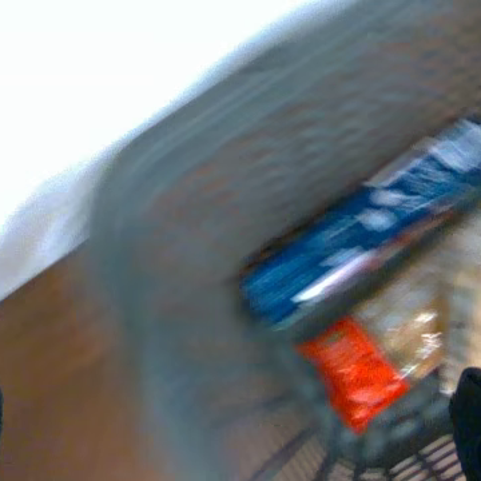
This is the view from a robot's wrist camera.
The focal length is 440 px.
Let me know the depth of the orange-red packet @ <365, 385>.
15.9 inches.

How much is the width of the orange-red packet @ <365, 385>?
3.3 inches.

